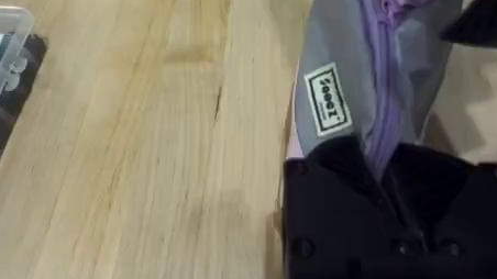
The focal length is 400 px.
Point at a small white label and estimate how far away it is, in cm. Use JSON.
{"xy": [330, 110], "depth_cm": 21.4}
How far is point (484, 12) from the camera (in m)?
0.16
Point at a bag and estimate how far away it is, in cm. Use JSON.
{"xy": [374, 58], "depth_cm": 19.8}
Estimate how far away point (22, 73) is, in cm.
28.1
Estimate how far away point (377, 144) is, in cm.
18.7
